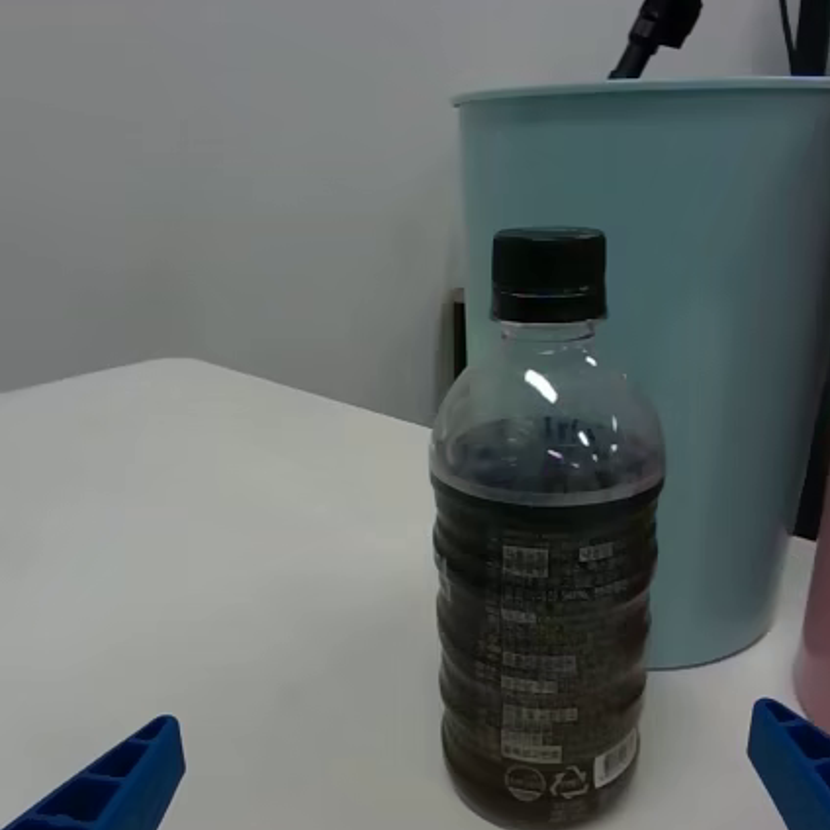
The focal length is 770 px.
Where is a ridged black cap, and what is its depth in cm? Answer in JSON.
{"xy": [527, 275], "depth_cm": 19.4}
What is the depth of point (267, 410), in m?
0.655
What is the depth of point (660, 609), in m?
0.312
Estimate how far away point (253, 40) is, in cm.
133.3
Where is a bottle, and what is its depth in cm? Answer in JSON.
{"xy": [547, 488], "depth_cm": 19.7}
